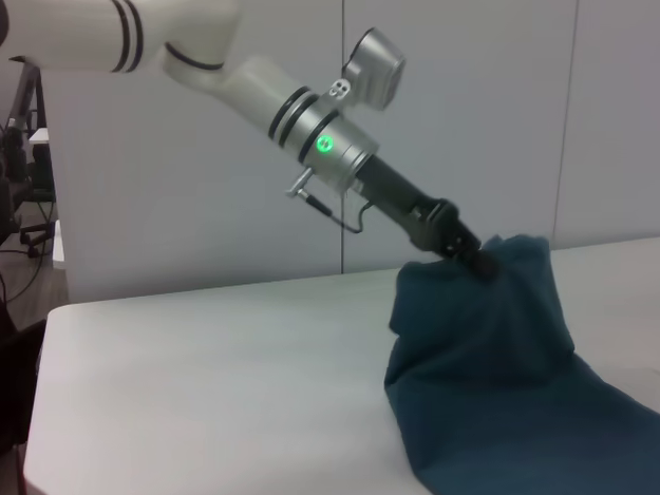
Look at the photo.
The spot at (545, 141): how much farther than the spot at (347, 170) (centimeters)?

47.1 centimeters

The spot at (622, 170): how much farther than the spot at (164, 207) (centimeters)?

20.9 centimeters

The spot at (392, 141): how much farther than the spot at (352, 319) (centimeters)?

15.9 centimeters

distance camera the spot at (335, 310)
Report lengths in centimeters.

82.1 centimeters

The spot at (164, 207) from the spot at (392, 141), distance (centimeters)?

34.3 centimeters

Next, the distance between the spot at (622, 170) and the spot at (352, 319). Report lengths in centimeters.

59.5 centimeters

